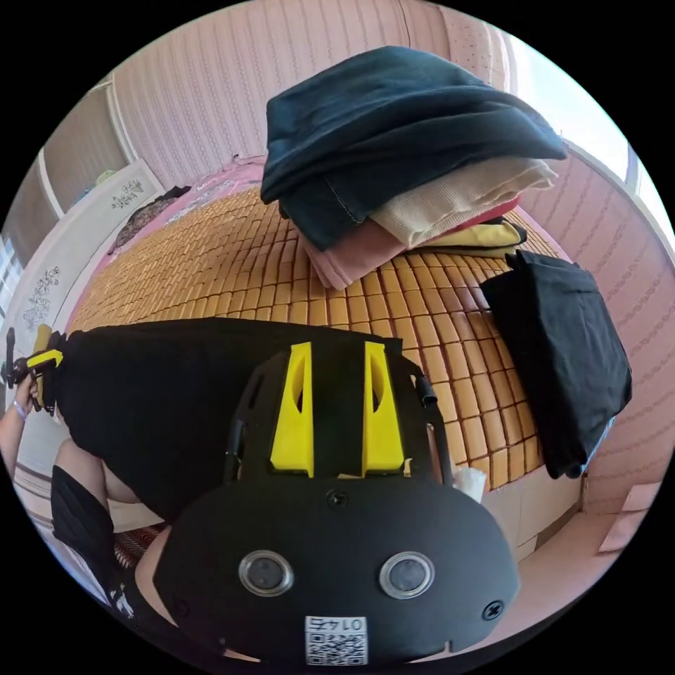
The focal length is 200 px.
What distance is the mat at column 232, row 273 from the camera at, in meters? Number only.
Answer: 0.349
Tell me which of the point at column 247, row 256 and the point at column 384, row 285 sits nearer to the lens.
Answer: point at column 384, row 285
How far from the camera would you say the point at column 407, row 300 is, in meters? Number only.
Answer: 0.275
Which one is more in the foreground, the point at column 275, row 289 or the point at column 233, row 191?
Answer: point at column 275, row 289
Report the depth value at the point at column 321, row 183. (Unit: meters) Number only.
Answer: 0.170
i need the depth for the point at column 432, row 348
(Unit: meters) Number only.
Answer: 0.237
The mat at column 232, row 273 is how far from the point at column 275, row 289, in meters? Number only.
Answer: 0.123
